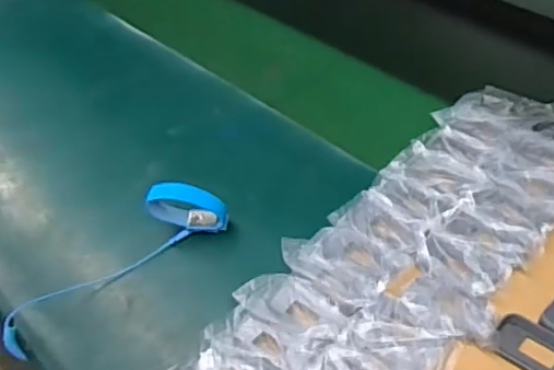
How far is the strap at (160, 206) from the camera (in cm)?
61.5
